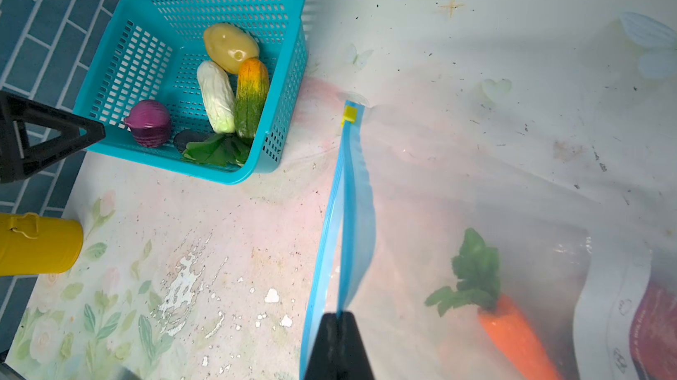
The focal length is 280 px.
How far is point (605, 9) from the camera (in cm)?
34.0
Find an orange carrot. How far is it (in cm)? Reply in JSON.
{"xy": [523, 346], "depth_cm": 28.4}
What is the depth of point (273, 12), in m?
0.410
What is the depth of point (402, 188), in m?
0.359
